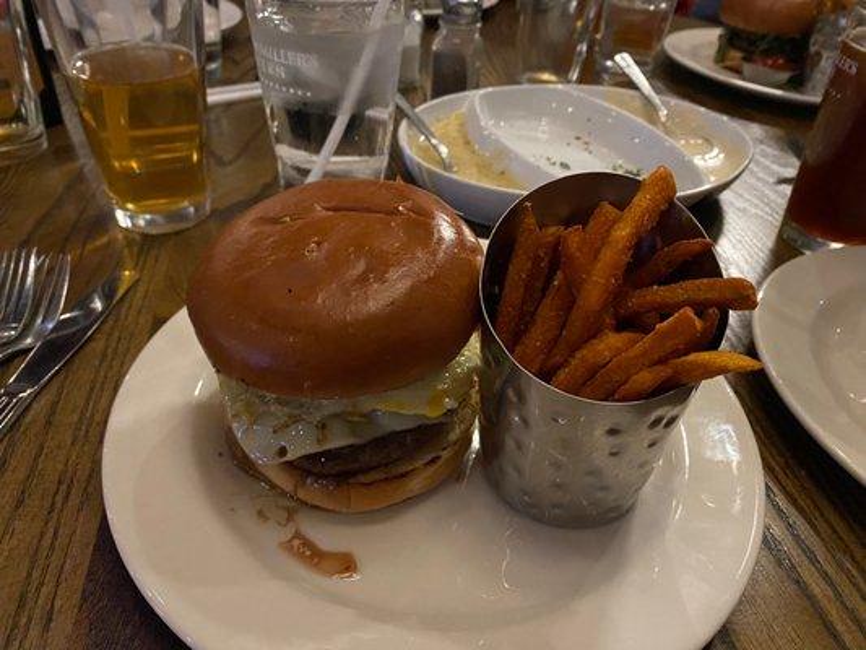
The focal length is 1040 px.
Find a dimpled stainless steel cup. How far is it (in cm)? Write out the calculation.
Pixel: (554, 423)
Edges: (561, 524), (593, 173)
Size in the image = sqrt((593 - 561)^2 + (524 - 173)^2) = 352 px
Real size ≈ 12.3 cm
Depth = focal length * real size / size in the image = 1040 * 12.3 / 352 = 36.3 cm
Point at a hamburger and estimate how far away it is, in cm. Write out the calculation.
Pixel: (345, 340)
Edges: (325, 181), (364, 509)
Size in the image = sqrt((364 - 325)^2 + (509 - 181)^2) = 330 px
Real size ≈ 11.9 cm
Depth = focal length * real size / size in the image = 1040 * 11.9 / 330 = 37.5 cm
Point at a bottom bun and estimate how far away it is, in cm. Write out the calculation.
Pixel: (363, 489)
Edges: (246, 470), (460, 463)
Size in the image = sqrt((460 - 246)^2 + (470 - 463)^2) = 214 px
Real size ≈ 7.8 cm
Depth = focal length * real size / size in the image = 1040 * 7.8 / 214 = 37.9 cm
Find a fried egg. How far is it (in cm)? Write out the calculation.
Pixel: (342, 418)
Edges: (234, 431), (471, 385)
Size in the image = sqrt((471 - 234)^2 + (431 - 385)^2) = 241 px
Real size ≈ 8.9 cm
Depth = focal length * real size / size in the image = 1040 * 8.9 / 241 = 38.4 cm
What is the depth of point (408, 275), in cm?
36.7
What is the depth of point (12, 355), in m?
0.432
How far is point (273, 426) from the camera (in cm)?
38.2
